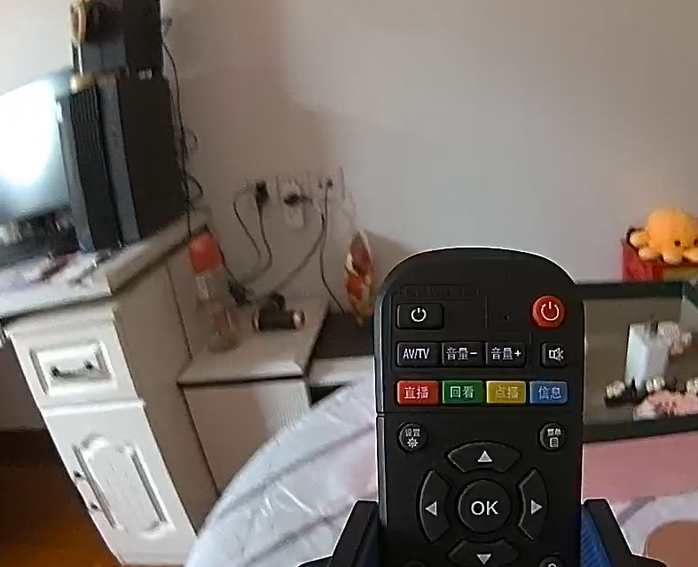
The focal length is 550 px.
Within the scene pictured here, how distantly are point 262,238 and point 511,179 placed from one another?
2.151 ft

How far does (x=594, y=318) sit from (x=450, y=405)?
0.425 metres

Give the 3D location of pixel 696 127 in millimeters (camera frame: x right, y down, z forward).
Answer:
(895, -463, 1218)

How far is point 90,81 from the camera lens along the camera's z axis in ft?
3.392

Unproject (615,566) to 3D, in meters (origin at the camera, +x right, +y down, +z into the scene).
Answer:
(0.044, 0.048, 0.075)

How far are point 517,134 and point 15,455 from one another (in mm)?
2035

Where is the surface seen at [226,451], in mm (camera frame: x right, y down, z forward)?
(-299, 378, 1226)

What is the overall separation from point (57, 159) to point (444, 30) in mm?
1024

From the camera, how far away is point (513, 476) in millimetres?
102

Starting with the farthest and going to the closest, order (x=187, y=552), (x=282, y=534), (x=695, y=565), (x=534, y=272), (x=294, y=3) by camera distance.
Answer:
(x=294, y=3), (x=187, y=552), (x=282, y=534), (x=695, y=565), (x=534, y=272)

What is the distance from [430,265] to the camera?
0.380 feet

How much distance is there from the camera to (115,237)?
112.9 cm

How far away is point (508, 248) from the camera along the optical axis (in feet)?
4.540

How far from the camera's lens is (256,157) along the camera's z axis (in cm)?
138.5

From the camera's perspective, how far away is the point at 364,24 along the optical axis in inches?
49.52

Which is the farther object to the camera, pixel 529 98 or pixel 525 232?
pixel 525 232

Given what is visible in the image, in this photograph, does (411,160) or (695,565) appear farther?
(411,160)

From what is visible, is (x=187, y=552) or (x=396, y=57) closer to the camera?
(x=187, y=552)

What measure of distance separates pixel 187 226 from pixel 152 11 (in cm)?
55.3

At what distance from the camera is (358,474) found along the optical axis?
34.4cm

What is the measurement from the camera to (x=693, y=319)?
1.435 ft

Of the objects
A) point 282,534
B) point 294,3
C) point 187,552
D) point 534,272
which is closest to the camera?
point 534,272

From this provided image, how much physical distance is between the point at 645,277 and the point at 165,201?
1167 mm
